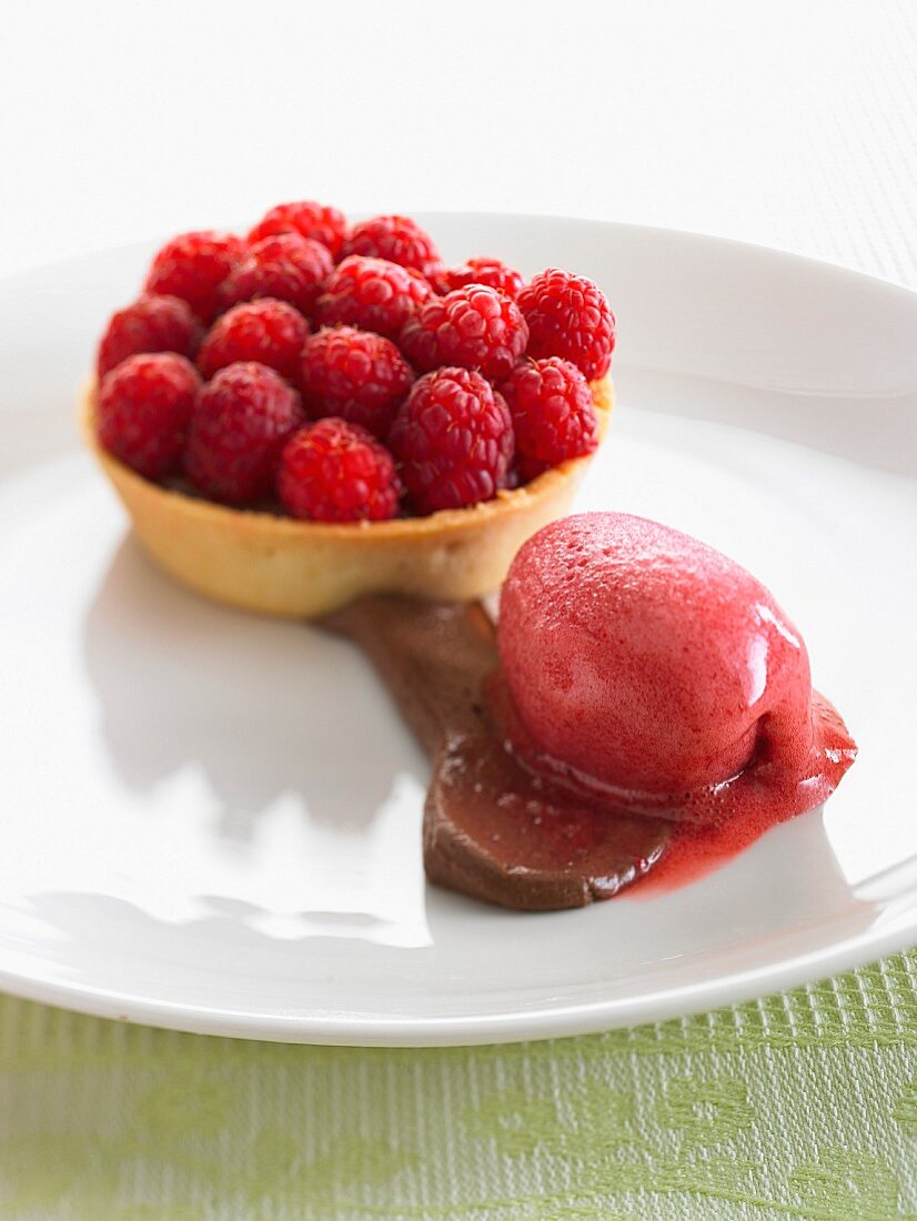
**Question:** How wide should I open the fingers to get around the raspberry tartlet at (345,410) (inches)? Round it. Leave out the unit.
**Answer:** 3

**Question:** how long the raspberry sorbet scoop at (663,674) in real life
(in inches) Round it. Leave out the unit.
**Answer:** 2

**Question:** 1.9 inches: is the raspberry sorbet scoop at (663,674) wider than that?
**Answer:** no

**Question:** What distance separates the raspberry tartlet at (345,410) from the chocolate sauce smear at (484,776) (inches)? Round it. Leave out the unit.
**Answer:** 3

